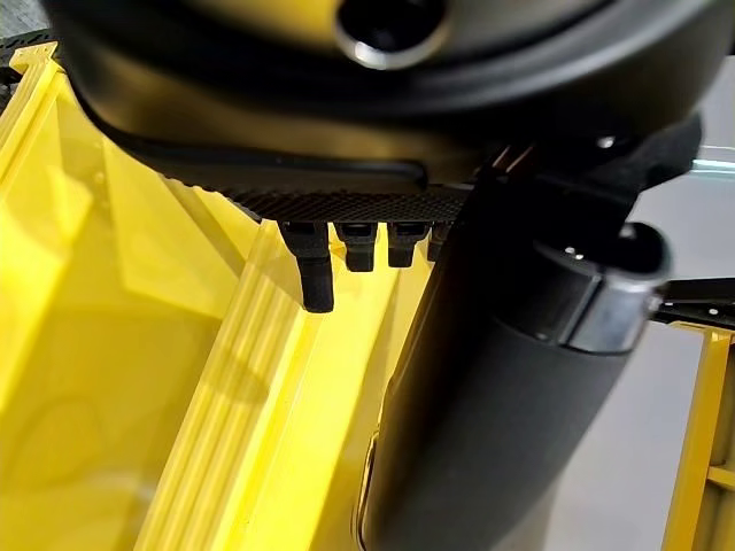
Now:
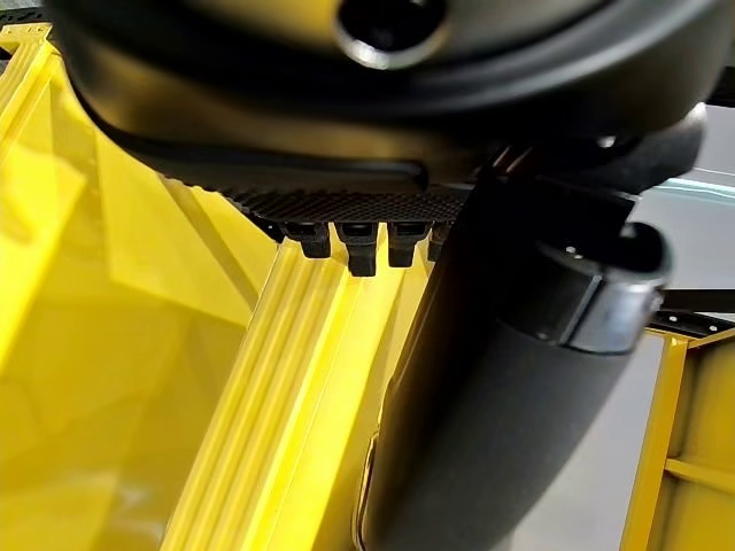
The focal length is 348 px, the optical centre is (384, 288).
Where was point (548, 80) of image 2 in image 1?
on the gripper
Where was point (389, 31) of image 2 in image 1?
on the gripper
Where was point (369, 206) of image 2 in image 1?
on the gripper
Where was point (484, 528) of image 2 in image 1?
on the gripper
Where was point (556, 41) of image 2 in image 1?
on the gripper
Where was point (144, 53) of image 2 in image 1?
on the gripper
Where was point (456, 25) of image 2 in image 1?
on the gripper
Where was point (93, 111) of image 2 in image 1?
on the gripper
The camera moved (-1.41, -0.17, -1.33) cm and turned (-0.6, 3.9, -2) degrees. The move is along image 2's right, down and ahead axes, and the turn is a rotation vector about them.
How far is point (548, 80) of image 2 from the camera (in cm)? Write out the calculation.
In image 1: it moves with the camera, so can't triangulate
Depth ≈ 4.4 cm
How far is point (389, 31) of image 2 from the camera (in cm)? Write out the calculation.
In image 1: it moves with the camera, so can't triangulate
Depth ≈ 4.3 cm
